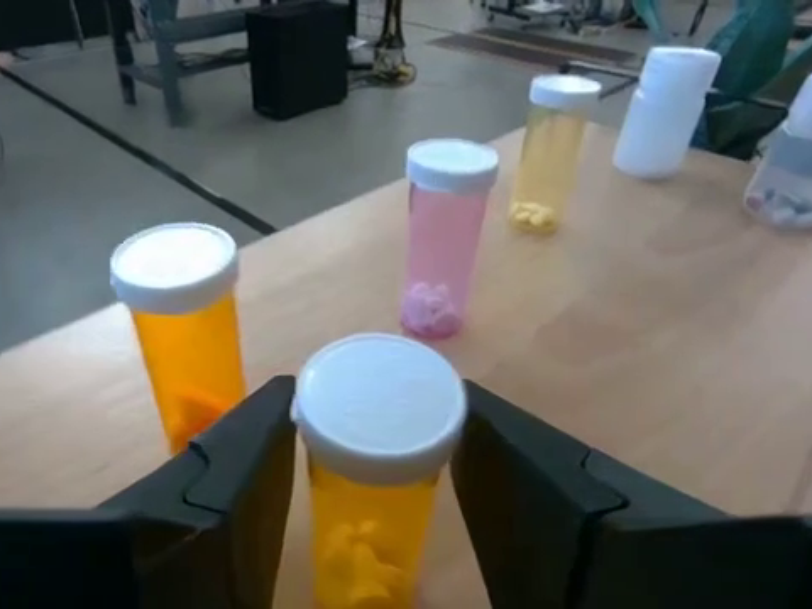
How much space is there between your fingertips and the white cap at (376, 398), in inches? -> 1.1 in
